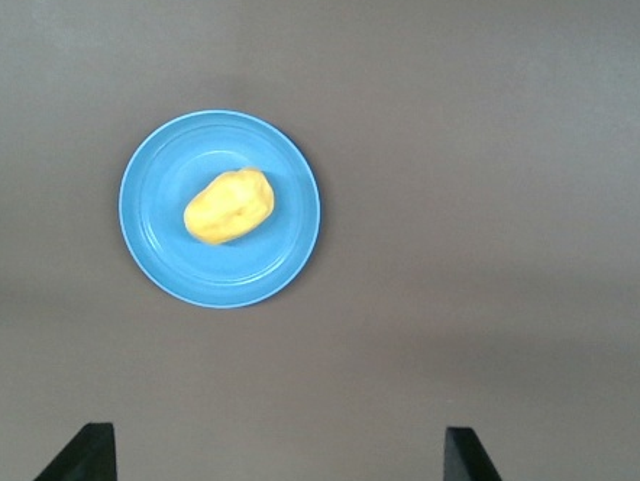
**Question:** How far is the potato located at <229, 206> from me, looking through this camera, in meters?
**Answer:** 0.522 m.

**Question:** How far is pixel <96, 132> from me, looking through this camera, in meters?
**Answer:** 0.568 m.

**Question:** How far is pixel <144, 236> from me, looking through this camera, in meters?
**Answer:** 0.575 m.

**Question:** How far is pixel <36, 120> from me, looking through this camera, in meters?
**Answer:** 0.566 m.

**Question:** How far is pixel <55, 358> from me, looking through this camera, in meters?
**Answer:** 0.615 m.

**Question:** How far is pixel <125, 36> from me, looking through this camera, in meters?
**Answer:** 0.550 m.

